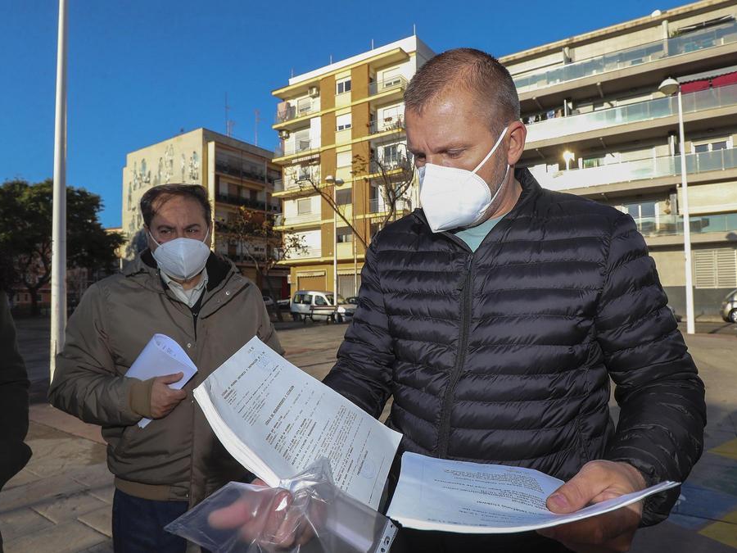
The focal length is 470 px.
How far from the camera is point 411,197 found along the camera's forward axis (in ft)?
64.4

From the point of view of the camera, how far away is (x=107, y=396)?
1.93m

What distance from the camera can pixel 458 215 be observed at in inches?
61.1

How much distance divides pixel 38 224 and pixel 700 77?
3757 centimetres

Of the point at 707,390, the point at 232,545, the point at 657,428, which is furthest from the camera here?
the point at 707,390

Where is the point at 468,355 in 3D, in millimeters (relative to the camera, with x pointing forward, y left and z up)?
(1371, -299, -235)

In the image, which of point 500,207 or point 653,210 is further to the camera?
point 653,210

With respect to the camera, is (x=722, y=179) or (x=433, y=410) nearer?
(x=433, y=410)

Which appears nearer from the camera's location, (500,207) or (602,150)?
(500,207)

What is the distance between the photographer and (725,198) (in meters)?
19.8

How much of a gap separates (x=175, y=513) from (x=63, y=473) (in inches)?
118

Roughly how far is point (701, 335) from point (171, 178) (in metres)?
38.9

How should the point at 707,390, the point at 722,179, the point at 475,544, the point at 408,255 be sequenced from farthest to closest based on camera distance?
the point at 722,179 > the point at 707,390 > the point at 408,255 > the point at 475,544

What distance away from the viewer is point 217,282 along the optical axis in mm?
2372

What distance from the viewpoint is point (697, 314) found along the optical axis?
20.7 meters

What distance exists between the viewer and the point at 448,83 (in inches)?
57.4

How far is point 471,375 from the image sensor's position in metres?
1.35

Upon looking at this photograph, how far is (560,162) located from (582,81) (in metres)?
3.97

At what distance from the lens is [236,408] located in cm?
101

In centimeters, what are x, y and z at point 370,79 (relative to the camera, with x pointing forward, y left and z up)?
(3209, -20, 1349)

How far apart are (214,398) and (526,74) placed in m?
27.7

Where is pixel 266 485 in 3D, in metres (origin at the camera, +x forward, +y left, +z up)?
(0.94, 0.20, -0.41)

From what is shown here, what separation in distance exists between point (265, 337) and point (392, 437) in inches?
52.8
